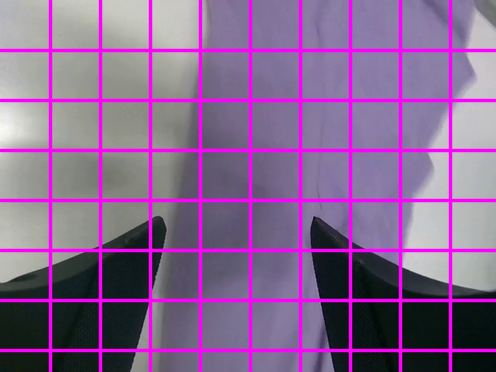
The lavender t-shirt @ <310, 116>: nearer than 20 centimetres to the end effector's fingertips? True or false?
true
